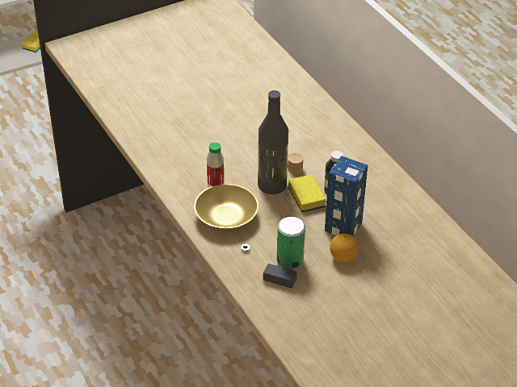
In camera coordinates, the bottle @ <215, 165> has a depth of 2.93 m.
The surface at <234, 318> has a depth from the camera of 3.60 m.
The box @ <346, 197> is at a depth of 2.77 m.
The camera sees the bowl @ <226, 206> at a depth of 2.94 m.
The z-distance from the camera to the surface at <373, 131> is 3.39 m.
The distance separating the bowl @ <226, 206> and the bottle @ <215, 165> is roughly 0.11 m.
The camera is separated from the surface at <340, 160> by 2.78 m.
